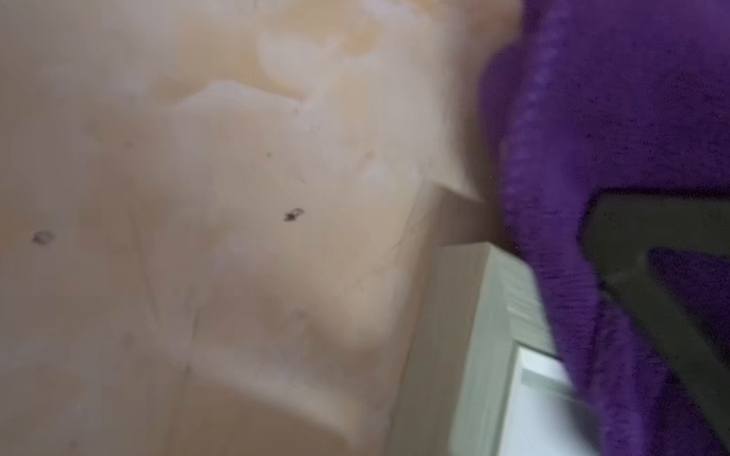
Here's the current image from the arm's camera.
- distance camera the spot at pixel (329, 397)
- 10.0 cm.
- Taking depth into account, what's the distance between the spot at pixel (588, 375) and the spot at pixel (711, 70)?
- 7.1 cm.
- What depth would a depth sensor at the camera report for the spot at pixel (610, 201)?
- 9.5 cm.
